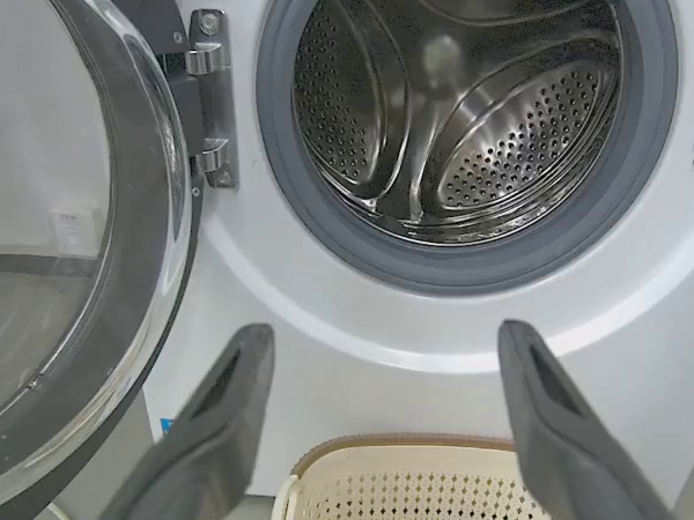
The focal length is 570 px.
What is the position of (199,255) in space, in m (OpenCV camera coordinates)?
(-0.133, -0.003, 0.533)

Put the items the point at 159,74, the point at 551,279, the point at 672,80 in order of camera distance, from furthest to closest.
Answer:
the point at 551,279, the point at 672,80, the point at 159,74

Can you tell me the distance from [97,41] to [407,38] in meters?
0.57

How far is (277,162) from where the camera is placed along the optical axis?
1.664 ft

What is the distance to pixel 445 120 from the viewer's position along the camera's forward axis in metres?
0.83

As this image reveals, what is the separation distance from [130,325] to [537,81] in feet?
2.13

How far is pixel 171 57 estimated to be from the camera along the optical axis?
42.3 cm

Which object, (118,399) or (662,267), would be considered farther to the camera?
(662,267)

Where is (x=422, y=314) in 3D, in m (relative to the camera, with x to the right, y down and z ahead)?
(0.074, 0.055, 0.552)

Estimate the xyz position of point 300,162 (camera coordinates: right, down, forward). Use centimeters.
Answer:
(-4.0, -8.4, 50.7)

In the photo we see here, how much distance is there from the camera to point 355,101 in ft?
2.62

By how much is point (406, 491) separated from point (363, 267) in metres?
0.26

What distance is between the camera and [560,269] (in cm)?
51.7

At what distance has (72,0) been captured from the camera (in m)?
0.27

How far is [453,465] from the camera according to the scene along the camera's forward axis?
1.937 feet

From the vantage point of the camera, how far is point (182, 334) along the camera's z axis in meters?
0.57

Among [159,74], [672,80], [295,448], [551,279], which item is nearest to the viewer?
[159,74]

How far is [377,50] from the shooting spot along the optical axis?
78.2 centimetres

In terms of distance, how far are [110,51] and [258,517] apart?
1.824ft

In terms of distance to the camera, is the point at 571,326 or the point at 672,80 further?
the point at 571,326

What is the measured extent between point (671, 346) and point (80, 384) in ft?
1.63

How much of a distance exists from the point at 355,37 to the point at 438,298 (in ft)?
1.28

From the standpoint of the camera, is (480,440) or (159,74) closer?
(159,74)
